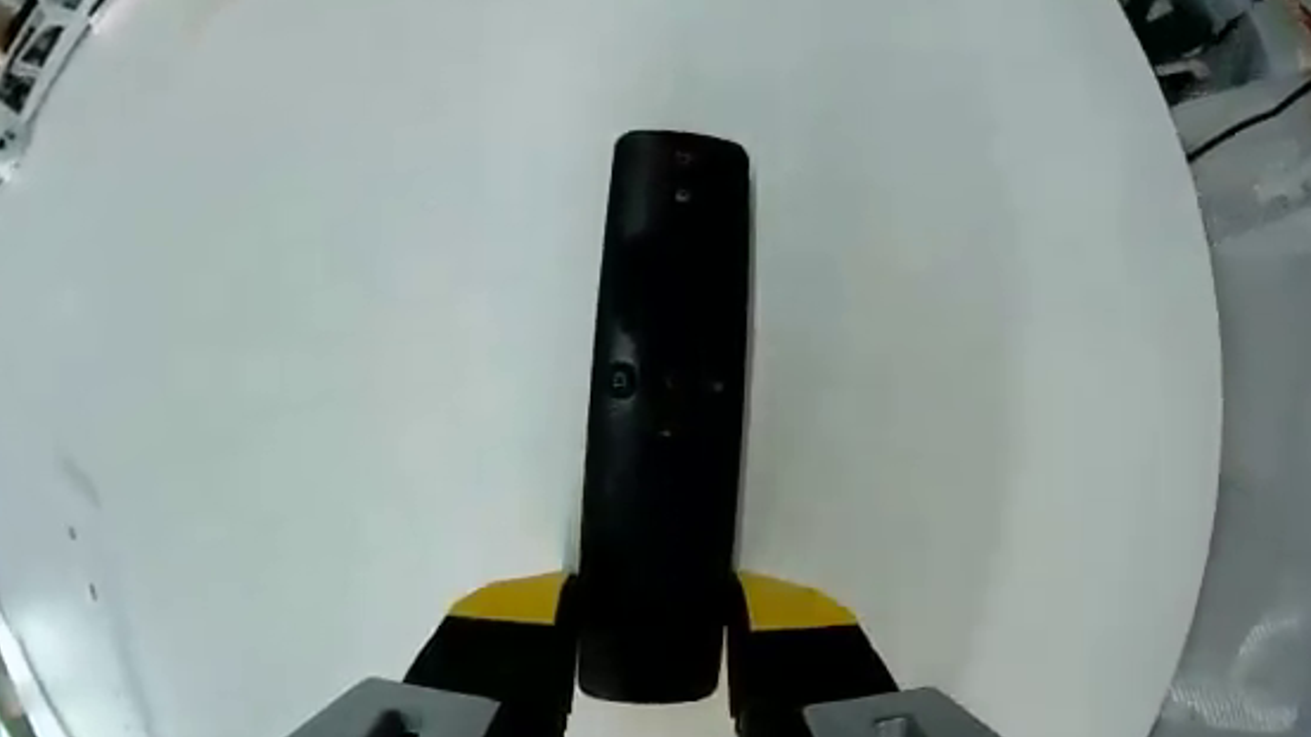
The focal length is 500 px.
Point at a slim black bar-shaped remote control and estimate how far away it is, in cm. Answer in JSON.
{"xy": [672, 302], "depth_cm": 12.1}
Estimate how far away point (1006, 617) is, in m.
0.121
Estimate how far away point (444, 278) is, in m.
0.134
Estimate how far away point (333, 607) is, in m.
0.117
